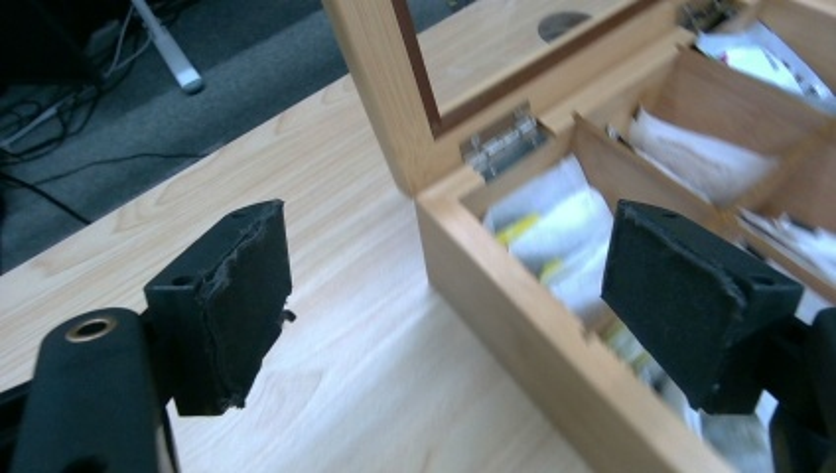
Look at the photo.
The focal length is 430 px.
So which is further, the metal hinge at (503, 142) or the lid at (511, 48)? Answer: lid
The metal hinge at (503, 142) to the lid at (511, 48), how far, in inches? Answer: 7.4
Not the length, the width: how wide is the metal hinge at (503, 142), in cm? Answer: 1.9
